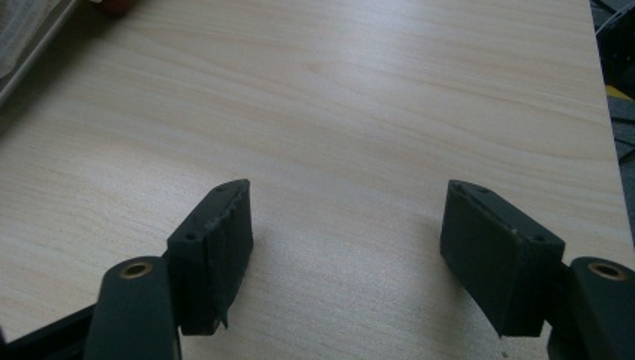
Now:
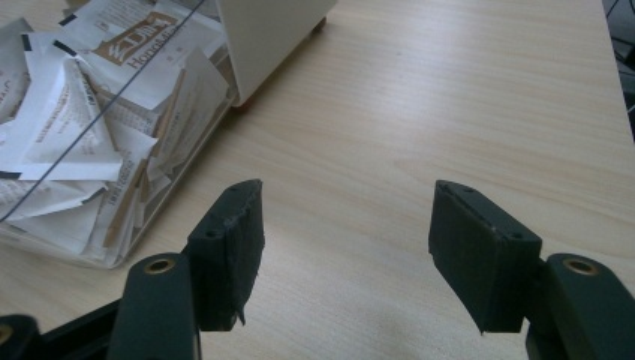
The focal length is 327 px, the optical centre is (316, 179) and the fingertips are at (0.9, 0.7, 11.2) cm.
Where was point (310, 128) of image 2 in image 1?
[206, 31]
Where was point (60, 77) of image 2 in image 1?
out of view
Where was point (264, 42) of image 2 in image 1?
out of view
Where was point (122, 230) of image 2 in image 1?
out of view
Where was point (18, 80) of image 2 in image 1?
out of view
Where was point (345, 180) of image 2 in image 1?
[245, 90]
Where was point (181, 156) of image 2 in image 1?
[5, 66]
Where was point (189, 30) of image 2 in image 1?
out of view
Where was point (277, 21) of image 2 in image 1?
out of view
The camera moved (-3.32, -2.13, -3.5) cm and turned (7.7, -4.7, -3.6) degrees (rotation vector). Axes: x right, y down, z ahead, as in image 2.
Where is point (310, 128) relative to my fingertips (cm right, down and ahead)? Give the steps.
Same point in image 1: (206, 31)
Lens distortion: small
With the camera's turn undone = (206, 31) rotated by (-7.7, 4.7, 3.6) degrees = (247, 79)
Shift in x = 247 - 310 = -63 px
Pixels from centre = 247 - 316 = -69 px
Depth = (focal length × move right - pixels from centre × move ahead) / shift = (327 × (-3.32) - (-69) × (-3.5)) / (-63) = (-1085.64 - 241.5) / (-63) = -1327.14 / (-63) = 21.1 cm
Right of the camera = (x - centre x) × depth / focal length = (310 - 316) × 21.1 / 327 = -0.4 cm
Down from the camera = (y - centre y) × depth / focal length = (128 - 179) × 21.1 / 327 = -3.3 cm
Offset = (right, down, depth) - fingertips = (-0.4, -3.3, 21.1) - (0.9, 0.7, 11.2) = (-1.3, -4.0, 9.9) cm
Between the fingers? no
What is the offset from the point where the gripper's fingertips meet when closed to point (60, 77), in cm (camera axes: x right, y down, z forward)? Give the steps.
Same point in image 1: out of view, so can't triangulate
Estimated depth ≈ 15.0 cm
Right of the camera ≈ -11.9 cm
Down from the camera ≈ -4.8 cm
Offset = (right, down, depth) - fingertips = (-11.9, -4.8, 15.0) - (0.9, 0.7, 11.2) = (-12.8, -5.5, 3.8) cm
Between the fingers? no
